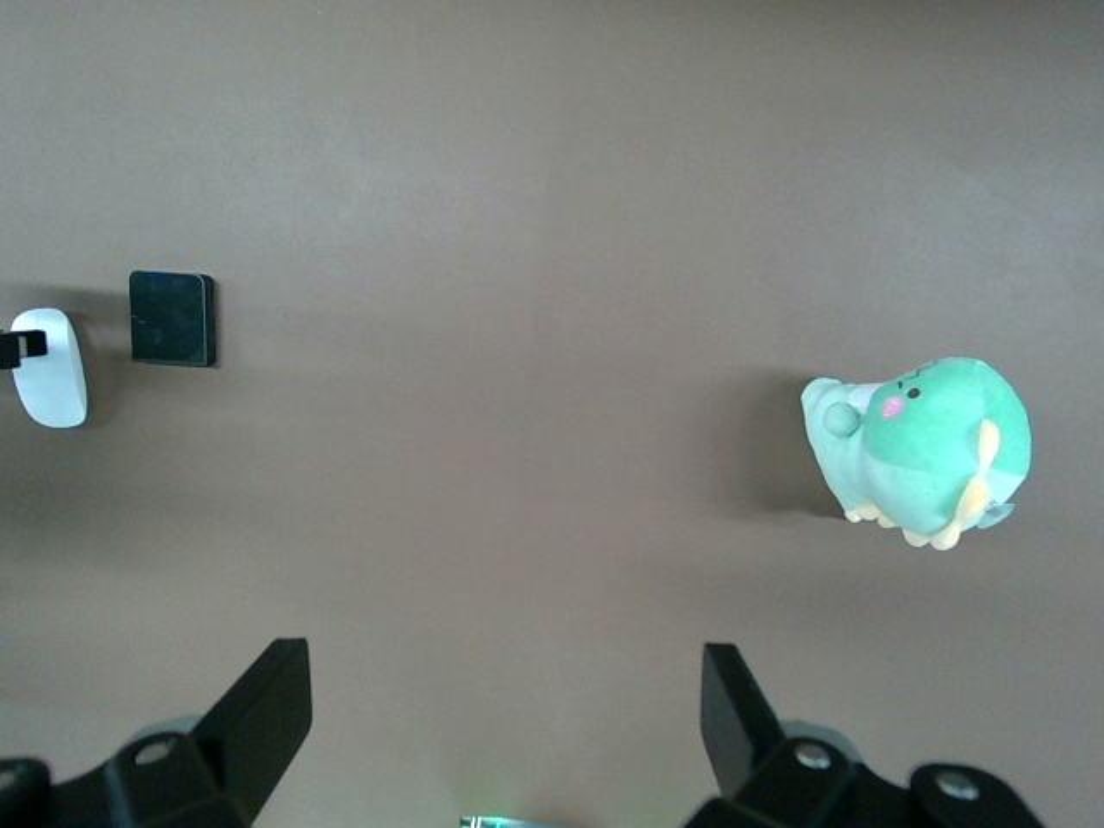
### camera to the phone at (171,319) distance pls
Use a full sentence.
Seen from the camera, the phone at (171,319) lies at a depth of 609 millimetres.

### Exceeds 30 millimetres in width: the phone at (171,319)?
Yes

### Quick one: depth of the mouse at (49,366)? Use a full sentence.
The mouse at (49,366) appears at a camera distance of 608 millimetres.

